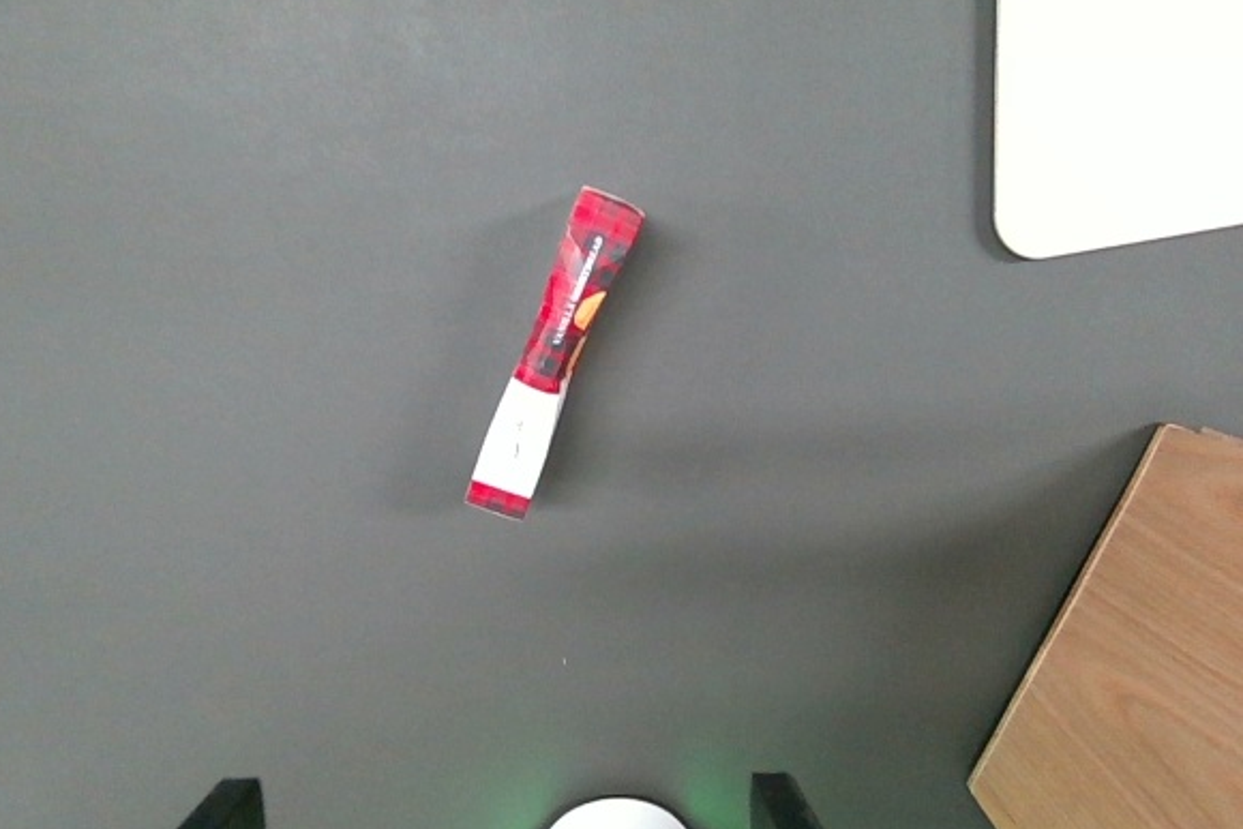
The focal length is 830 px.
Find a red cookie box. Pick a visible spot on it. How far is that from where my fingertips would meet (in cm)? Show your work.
Where the fingertips would meet: at (501, 780), depth ~ 16.3 cm
Red cookie box: at (553, 348), depth ~ 52.1 cm
Forward = object depth - fingertip depth = 52.1 - 16.3 = 35.8 cm
Right of the fingertips ~ 0.6 cm
Down from the fingertips ~ -15.7 cm
Straight-line distance = sqrt(forward**2 + right**2 + down**2) = sqrt(35.8**2 + 0.6**2 + (-15.7)**2) = 39.1 cm
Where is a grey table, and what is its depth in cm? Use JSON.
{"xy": [193, 418], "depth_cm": 63.6}
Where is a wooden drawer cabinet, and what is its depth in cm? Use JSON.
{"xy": [1126, 697], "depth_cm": 58.7}
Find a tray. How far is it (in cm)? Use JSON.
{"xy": [1115, 118], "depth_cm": 54.6}
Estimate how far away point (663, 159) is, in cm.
56.6
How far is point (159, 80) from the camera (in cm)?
55.0
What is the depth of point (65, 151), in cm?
56.7
